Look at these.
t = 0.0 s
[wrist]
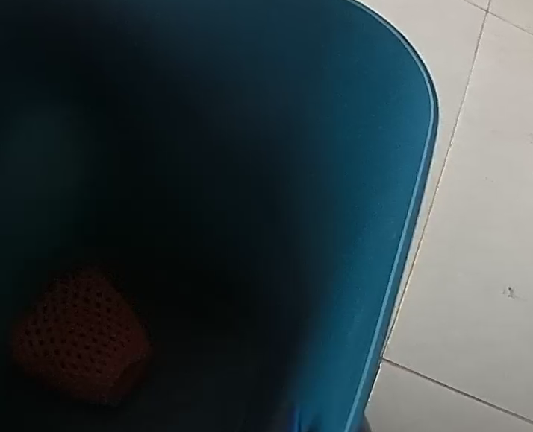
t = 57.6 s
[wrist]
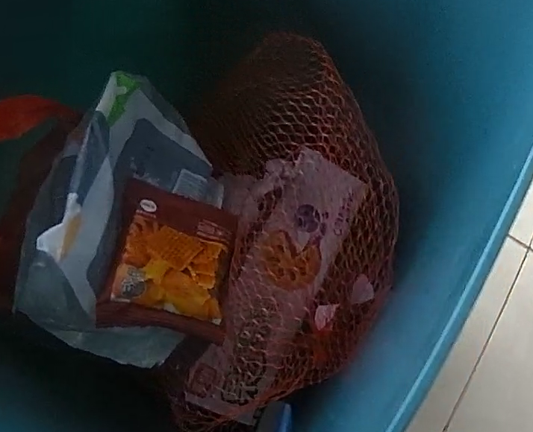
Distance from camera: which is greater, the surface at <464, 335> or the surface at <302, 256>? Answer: the surface at <464, 335>
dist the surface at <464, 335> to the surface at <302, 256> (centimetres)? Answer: 15.0 centimeters
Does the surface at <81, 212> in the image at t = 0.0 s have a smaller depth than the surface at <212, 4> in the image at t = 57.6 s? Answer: no
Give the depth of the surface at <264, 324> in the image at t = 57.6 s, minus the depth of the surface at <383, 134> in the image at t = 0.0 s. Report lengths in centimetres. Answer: 11.0 centimeters
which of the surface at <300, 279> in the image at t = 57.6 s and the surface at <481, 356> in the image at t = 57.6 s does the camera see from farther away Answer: the surface at <481, 356> in the image at t = 57.6 s
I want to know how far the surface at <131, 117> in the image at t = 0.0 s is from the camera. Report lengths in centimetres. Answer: 25.7 centimeters
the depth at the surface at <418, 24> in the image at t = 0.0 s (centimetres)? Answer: 67.0 centimeters
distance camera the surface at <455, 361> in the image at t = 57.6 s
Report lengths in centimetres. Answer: 36.6 centimeters
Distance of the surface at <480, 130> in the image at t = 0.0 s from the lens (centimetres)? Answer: 57.9 centimeters
